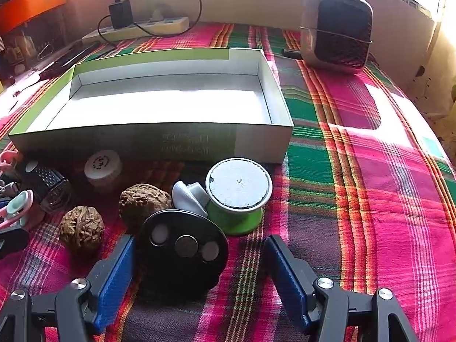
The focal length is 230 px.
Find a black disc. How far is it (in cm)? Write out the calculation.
Position in the image: (184, 251)
Edges: (139, 230), (222, 271)
Size in the image = sqrt((222 - 139)^2 + (271 - 230)^2) = 93 px
Real size: about 4.6 cm
Distance from the camera = focal length * real size / size in the image = 230 * 4.6 / 93 = 11.4 cm
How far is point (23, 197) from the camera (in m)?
0.125
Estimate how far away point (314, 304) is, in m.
0.064
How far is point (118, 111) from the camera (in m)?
0.213
